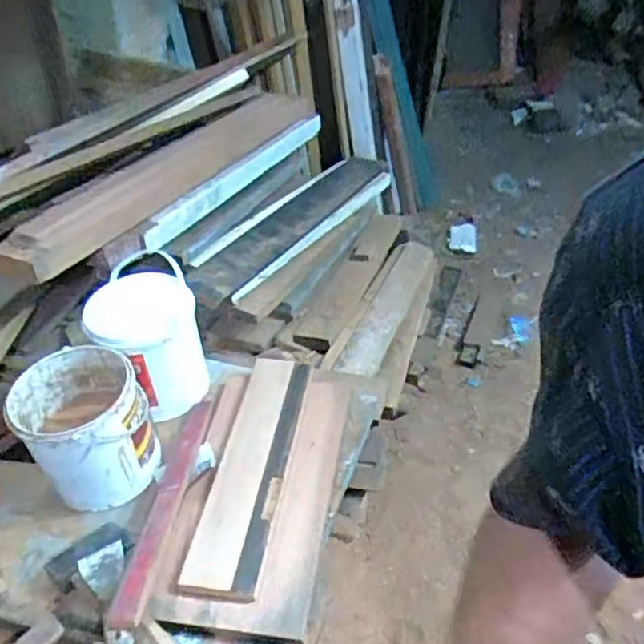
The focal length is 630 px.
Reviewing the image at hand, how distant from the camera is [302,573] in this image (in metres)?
0.870

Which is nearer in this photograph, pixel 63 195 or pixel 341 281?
pixel 63 195

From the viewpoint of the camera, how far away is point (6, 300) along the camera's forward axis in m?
1.238

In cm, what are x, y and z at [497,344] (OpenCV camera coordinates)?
(59.1, 7.4, 211.4)

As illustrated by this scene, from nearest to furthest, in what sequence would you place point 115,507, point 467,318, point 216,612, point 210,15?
point 216,612 < point 115,507 < point 210,15 < point 467,318

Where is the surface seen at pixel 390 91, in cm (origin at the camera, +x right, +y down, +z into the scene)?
(25.8, -86.8, 236.0)

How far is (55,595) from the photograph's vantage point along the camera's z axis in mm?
872

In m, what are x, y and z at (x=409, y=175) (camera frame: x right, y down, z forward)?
(0.384, -0.640, 2.740)

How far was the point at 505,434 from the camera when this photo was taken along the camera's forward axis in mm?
1736

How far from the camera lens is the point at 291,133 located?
168.9cm

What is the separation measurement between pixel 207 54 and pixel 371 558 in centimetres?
134.2

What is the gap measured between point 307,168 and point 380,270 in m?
0.395

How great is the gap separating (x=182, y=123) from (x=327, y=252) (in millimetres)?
447

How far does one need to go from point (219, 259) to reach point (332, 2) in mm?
1039

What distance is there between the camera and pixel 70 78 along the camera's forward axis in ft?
4.373

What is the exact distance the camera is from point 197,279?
1208 mm

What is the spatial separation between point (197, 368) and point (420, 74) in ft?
6.679

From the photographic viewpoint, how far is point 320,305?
1471 mm

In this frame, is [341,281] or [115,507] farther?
[341,281]

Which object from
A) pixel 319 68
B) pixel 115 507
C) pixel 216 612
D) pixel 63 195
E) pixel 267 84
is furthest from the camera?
pixel 319 68

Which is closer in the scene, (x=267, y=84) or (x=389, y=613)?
(x=389, y=613)

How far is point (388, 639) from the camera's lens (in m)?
1.332

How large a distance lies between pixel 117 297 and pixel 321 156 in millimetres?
1063
